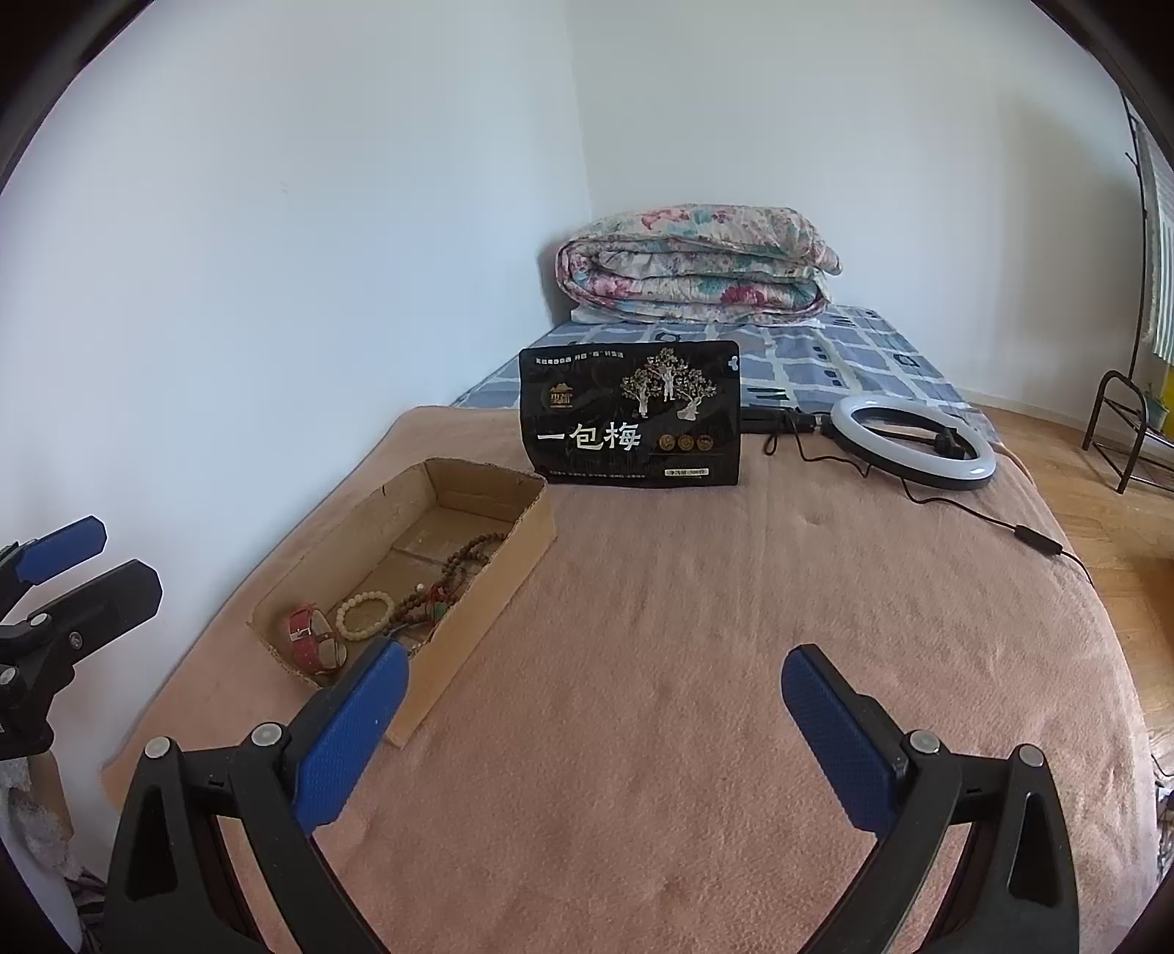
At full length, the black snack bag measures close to 0.23 m.
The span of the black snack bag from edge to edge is 0.15 m.
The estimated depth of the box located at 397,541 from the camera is 0.44 m.
